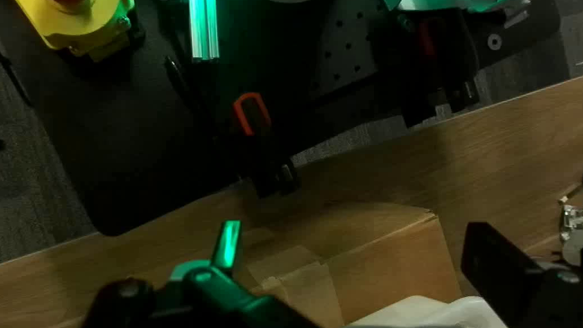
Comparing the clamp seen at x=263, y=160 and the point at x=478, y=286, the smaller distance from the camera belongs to the point at x=478, y=286.
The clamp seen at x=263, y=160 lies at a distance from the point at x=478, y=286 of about 28.6 cm.
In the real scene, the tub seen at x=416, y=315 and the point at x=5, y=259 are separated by 138.6 cm, point to point.
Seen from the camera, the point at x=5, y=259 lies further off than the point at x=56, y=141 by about 88.9 cm.
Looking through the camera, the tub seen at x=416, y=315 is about 35.8 cm away.
